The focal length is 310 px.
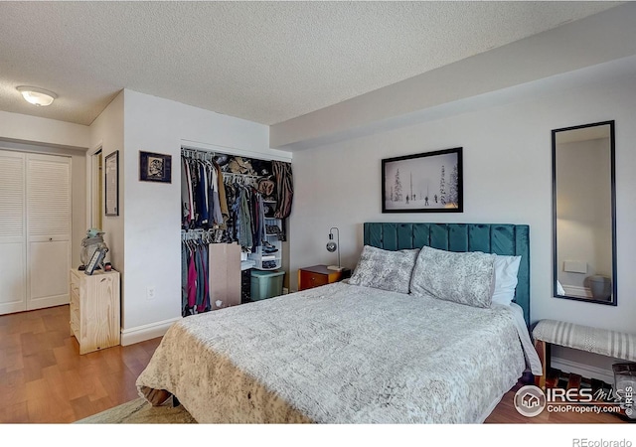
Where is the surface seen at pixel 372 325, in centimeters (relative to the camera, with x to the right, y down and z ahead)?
(32, 61, 186)

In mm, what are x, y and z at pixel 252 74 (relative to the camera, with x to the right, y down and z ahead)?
(-558, -1281, 2660)

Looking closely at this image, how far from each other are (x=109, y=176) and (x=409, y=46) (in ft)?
10.3

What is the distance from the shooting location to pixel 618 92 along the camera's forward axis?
211 cm

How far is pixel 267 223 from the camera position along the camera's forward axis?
4.57 m

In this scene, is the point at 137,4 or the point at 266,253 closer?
the point at 137,4

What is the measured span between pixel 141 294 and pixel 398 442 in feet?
9.43

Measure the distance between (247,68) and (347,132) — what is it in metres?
1.28

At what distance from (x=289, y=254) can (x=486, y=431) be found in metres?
3.61

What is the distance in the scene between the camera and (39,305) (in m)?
4.07

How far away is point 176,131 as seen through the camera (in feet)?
10.8

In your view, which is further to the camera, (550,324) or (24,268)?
(24,268)

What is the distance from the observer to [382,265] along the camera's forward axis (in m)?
2.86

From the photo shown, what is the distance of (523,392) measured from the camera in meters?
2.10

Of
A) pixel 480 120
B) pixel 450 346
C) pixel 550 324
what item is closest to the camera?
pixel 450 346

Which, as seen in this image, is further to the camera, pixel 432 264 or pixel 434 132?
pixel 434 132

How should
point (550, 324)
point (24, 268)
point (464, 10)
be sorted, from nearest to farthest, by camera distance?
point (464, 10)
point (550, 324)
point (24, 268)

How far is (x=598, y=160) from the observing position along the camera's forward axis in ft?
7.15

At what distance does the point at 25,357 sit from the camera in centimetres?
265

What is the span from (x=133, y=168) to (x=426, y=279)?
113 inches

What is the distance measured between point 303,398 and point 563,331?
78.3 inches

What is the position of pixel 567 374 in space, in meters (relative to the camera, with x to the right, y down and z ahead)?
(1.86, 1.12, 2.30)

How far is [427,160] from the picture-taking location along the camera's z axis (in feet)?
10.0
